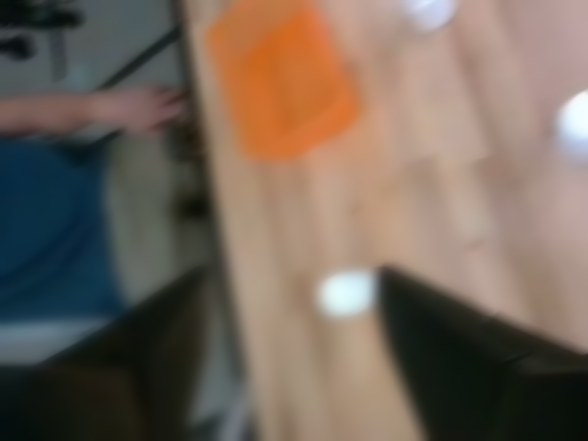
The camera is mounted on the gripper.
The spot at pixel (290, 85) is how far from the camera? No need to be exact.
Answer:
48 centimeters or so.
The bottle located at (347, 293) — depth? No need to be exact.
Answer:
Looks like 35 centimeters.
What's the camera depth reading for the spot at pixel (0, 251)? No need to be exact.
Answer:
Roughly 57 centimeters from the viewpoint.
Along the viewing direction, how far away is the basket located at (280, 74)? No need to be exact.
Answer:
Approximately 49 centimeters.
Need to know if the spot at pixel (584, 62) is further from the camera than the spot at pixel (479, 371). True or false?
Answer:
true
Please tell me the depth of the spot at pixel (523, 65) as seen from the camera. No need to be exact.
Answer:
Maybe 36 centimeters.
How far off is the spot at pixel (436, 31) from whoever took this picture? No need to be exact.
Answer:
It's roughly 40 centimeters from the lens.
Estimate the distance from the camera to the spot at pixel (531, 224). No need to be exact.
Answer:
Roughly 36 centimeters.
